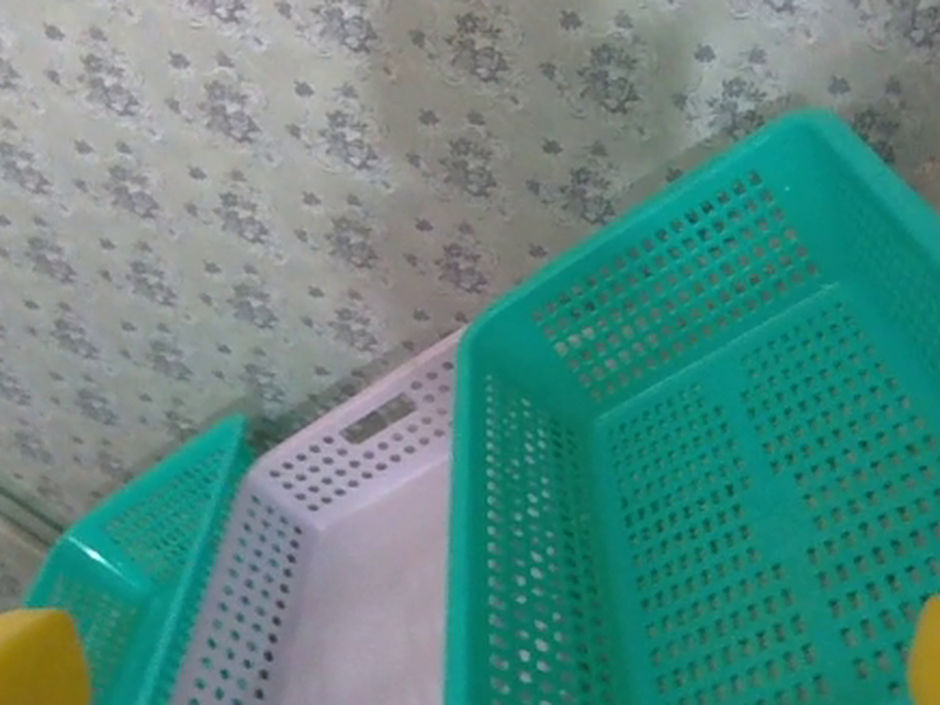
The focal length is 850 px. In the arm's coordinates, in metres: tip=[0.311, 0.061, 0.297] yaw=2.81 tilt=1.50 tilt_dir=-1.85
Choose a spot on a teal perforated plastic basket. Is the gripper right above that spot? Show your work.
Teal perforated plastic basket: pixel (768, 421)
Spot straight below the gripper: below the picture
Offset right in the picture ≈ -0.003 m
Offset up in the picture ≈ 0.316 m
Picture right, in the arm's axes = (cos(yaw), sin(yaw)) = (cos(2.81), sin(2.81)) = (-0.946, 0.326)
Picture up, in the arm's axes = (-sin(yaw), cos(yaw)) = (-0.326, -0.946)
Move = offset right × picture right + offset up × picture up = -0.003 × (-0.946, 0.326) + 0.316 × (-0.326, -0.946) = (-0.100, -0.300) m
New position = tip + move = (0.311, 0.061) + (-0.100, -0.300) = (0.211, -0.239) m
Distance to move = √((-0.100)² + (-0.300)²) = 0.316 m
Lined up (within 0.02 m)? 0.316 ≥ 0.02, so no
